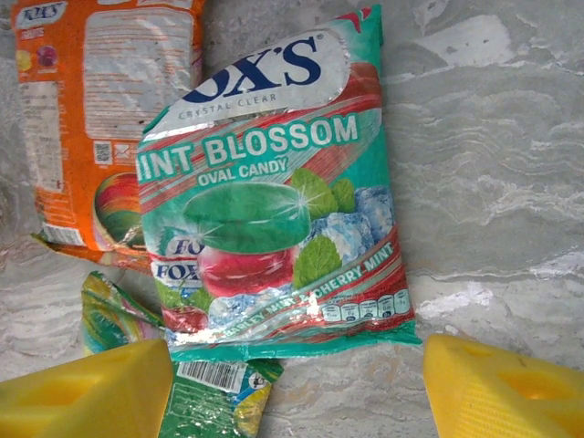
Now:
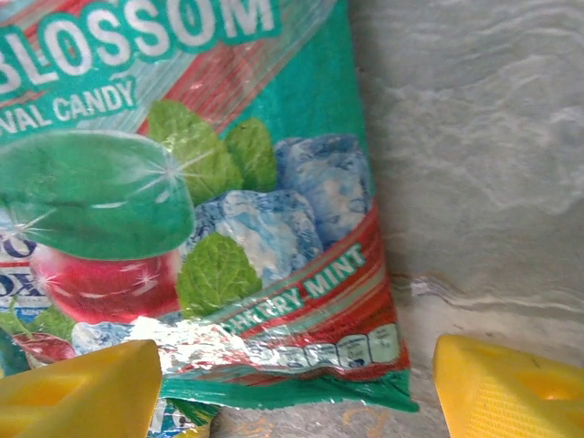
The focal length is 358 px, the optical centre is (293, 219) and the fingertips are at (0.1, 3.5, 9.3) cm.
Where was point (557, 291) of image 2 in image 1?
[489, 266]
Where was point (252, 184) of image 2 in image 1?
[342, 209]
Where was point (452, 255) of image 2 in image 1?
[434, 250]
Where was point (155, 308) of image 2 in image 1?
[277, 282]
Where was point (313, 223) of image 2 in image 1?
[370, 229]
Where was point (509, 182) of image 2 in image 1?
[461, 210]
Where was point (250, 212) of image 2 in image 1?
[340, 224]
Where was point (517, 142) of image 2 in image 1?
[463, 190]
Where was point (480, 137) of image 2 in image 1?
[446, 188]
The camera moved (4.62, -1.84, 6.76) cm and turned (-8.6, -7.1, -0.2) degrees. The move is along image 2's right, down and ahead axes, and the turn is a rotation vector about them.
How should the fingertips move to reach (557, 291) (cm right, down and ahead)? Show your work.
Match in image 1: (489, 266)
Lens distortion: small
With the camera's turn undone = (489, 266) rotated by (8.6, 7.1, 0.2) degrees = (549, 214)
Disparity in y = 214 - 291 = -77 px
Pixels from centre = 214 - 219 = -5 px
Depth = (focal length * move down - pixels from centre * move ahead) / disparity = (358 * (-1.84) - (-5) * 6.76) / (-77) = (-658.72 - (-33.8)) / (-77) = -624.92 / (-77) = 8.1 cm
Right of the camera = (x - centre x) * depth / focal length = (557 - 293) * 8.1 / 358 = 6.0 cm
Down from the camera = (y - centre y) * depth / focal length = (291 - 219) * 8.1 / 358 = 1.6 cm
From the fingertips = (right, down, depth) - fingertips = (6.0, 1.6, 8.1) - (0.1, 3.5, 9.3) = (5.9, -1.9, -1.2) cm
Between the fingers? no
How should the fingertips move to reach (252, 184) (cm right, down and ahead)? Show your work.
Match in image 1: (342, 209)
Lens distortion: small
With the camera's turn undone = (342, 209) rotated by (8.6, 7.1, 0.2) degrees = (390, 154)
Disparity in x = 390 - 252 = 138 px
Pixels from centre = 390 - 293 = 97 px
Depth = (focal length * move right - pixels from centre * move ahead) / disparity = (358 * 4.62 - 97 * 6.76) / 138 = (1653.96 - 655.72) / 138 = 998.24 / 138 = 7.2 cm
Right of the camera = (x - centre x) * depth / focal length = (252 - 293) * 7.2 / 358 = -0.8 cm
Down from the camera = (y - centre y) * depth / focal length = (184 - 219) * 7.2 / 358 = -0.7 cm
From the fingertips = (right, down, depth) - fingertips = (-0.8, -0.7, 7.2) - (0.1, 3.5, 9.3) = (-0.9, -4.2, -2.1) cm
Between the fingers? no
